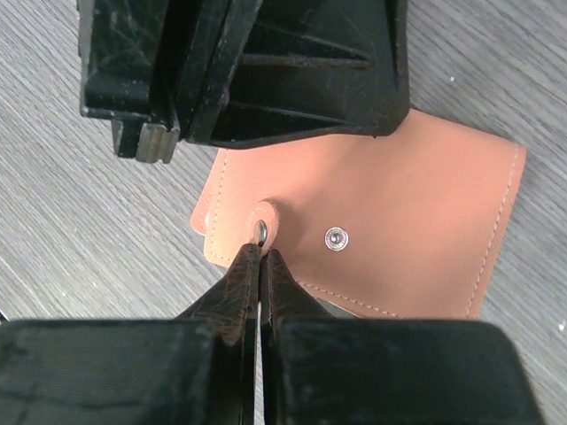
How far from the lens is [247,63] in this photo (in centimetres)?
8.1

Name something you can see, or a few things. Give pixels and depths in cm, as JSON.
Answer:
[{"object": "card holder", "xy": [415, 204], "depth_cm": 13.7}, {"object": "round snap button", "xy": [337, 237], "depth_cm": 14.2}]

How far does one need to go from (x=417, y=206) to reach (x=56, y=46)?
7.26 inches

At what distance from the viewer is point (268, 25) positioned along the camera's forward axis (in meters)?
0.086

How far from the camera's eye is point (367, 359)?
0.107 ft

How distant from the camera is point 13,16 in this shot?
7.39 inches

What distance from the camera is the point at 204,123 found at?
0.081 metres

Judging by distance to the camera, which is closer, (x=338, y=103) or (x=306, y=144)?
(x=338, y=103)

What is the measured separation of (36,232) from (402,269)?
0.190 m

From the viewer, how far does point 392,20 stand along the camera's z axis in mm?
97

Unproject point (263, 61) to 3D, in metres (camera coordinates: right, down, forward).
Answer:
(-0.004, -0.033, 0.083)

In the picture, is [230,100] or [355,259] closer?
[230,100]

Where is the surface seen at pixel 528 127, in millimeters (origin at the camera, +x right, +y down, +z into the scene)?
(86, -30, 136)

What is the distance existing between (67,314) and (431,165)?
0.200m

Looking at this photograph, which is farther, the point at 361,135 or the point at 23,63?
the point at 23,63

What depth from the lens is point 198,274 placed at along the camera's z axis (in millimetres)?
181

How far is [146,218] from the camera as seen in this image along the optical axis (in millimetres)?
184

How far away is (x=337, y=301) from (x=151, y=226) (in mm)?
97
